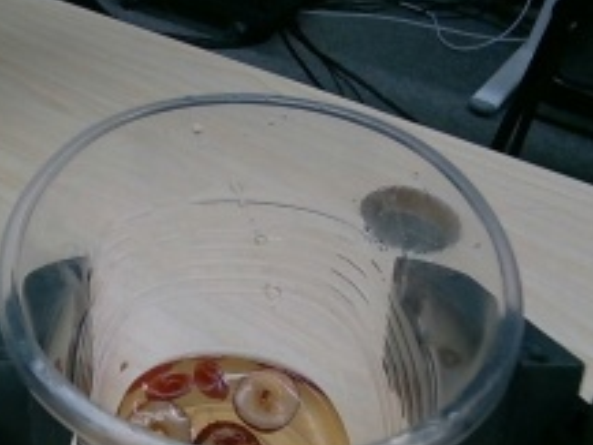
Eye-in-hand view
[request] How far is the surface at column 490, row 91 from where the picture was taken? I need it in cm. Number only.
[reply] 164.8
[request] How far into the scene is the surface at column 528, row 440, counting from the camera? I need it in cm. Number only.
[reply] 7.7
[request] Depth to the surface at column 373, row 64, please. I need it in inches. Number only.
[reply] 69.4
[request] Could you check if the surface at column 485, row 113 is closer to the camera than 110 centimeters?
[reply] nope
